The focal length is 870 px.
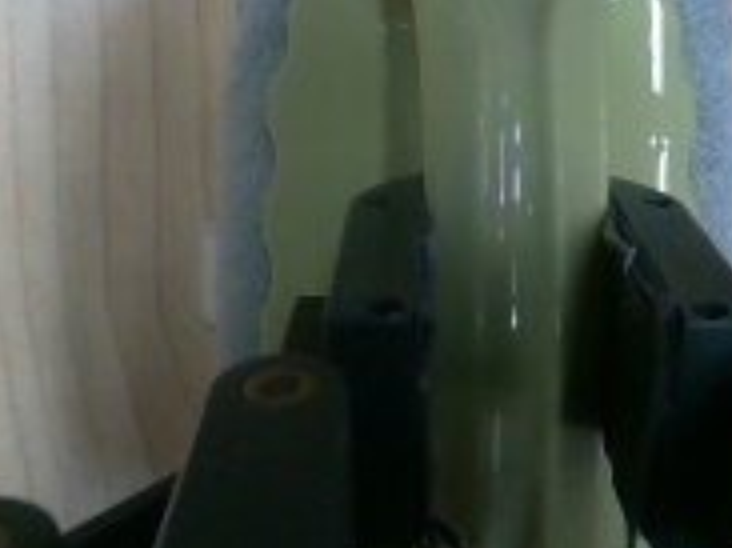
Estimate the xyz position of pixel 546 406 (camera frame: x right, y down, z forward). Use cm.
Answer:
(1.9, 1.4, 9.0)

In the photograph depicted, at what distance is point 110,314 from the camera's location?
161mm

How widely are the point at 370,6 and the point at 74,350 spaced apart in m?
0.09

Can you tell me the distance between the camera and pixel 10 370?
0.503ft

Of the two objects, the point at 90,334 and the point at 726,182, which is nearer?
the point at 726,182

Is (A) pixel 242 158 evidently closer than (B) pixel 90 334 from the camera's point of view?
Yes

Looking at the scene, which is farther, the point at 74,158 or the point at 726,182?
the point at 74,158

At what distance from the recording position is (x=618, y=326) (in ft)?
0.29

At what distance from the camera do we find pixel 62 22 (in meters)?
0.15

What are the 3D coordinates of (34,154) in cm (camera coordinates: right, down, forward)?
(-5.7, -2.1, 15.2)

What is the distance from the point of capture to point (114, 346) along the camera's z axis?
0.16 m

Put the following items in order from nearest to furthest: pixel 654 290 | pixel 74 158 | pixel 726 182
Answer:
1. pixel 654 290
2. pixel 726 182
3. pixel 74 158

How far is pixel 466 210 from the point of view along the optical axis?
0.301 feet

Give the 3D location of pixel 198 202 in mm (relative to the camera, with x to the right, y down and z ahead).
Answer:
(-32, -14, 167)

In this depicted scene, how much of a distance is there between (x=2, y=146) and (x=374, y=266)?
0.305 feet

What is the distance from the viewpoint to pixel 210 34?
16.4 cm

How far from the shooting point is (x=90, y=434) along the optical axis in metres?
0.16

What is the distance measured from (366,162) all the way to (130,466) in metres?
0.09

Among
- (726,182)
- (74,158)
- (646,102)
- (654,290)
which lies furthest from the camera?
(74,158)

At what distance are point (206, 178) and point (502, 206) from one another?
8.9 centimetres

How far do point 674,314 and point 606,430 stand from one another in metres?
0.02

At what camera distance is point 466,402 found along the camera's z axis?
9.1 centimetres

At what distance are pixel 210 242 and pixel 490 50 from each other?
0.09m
